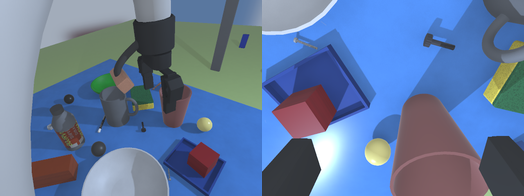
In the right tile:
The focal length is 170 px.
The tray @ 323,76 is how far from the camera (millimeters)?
220 millimeters.

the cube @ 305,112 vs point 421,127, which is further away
The cube @ 305,112.

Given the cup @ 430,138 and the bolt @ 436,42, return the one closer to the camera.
The cup.

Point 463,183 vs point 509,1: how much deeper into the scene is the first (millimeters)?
38 millimeters.

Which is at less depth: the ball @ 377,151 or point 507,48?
Point 507,48.

